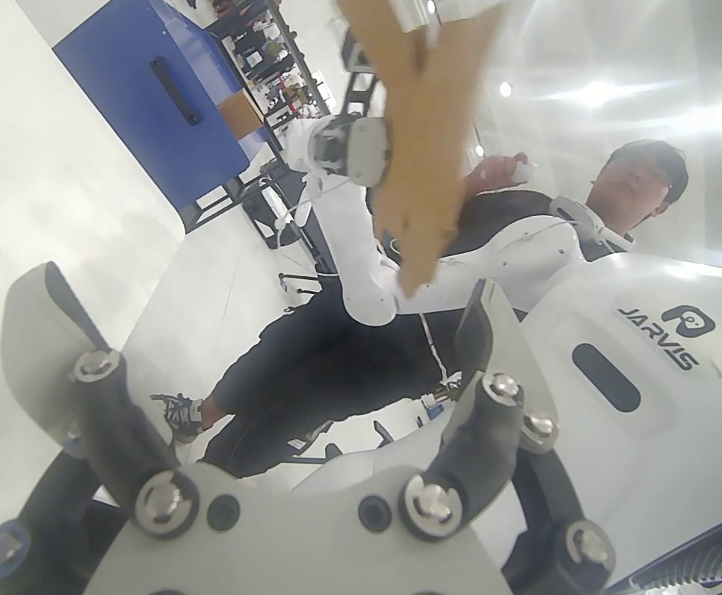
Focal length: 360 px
**Between point column 112, row 4 and point column 103, row 357, which is at greater depth?**
Point column 112, row 4

**depth of point column 57, row 29
Measure in centimeters.**
150.5 cm

**How much distance separates the camera from point column 54, row 288? Measure in centimeters.**
7.7 cm

**Point column 585, row 545 is it farther from camera than point column 631, row 576? True or false?**
False

**Give the depth of point column 2, row 139 relative to the camera. Measure in centimeters.**
31.0 cm

